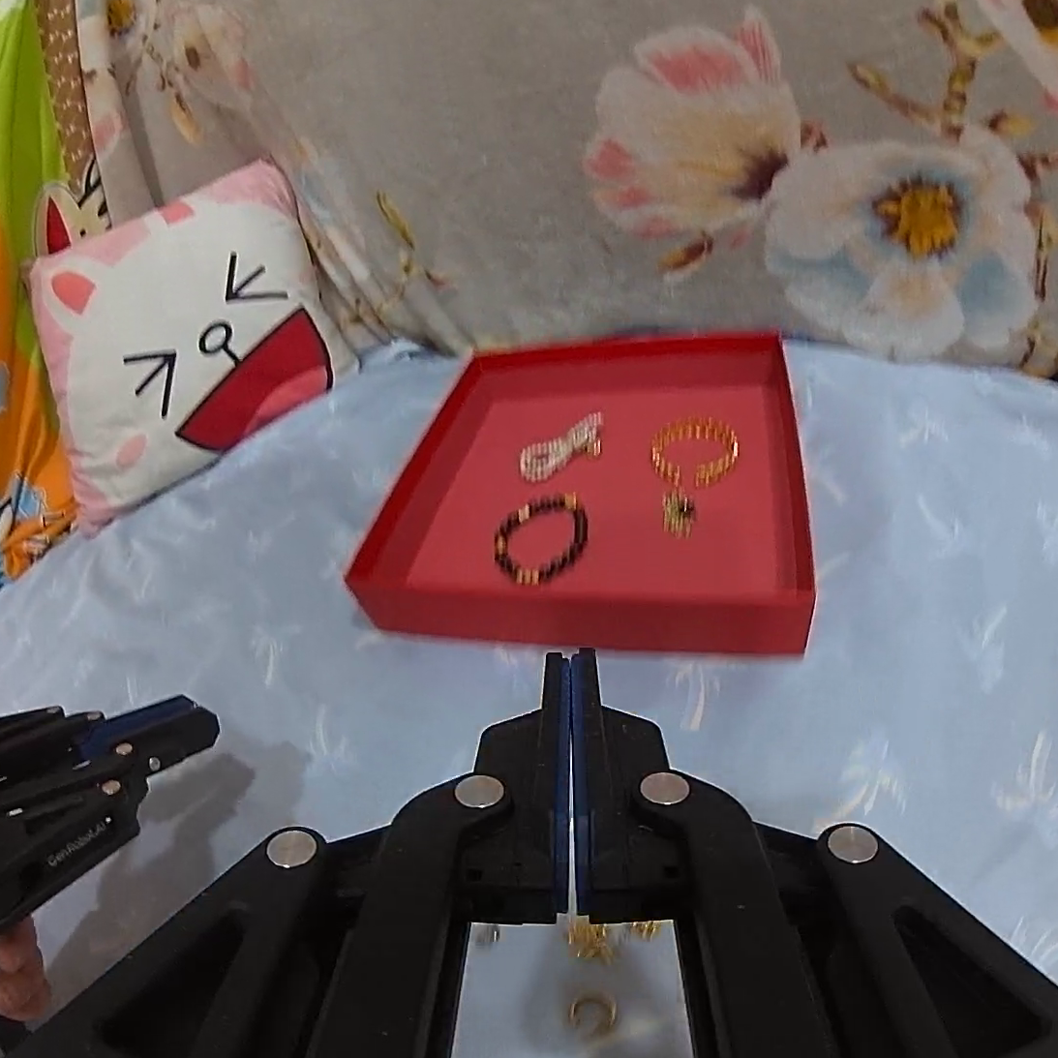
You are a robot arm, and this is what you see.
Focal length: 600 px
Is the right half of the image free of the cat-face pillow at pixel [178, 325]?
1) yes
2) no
1
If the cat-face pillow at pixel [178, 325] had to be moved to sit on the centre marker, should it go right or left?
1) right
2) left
1
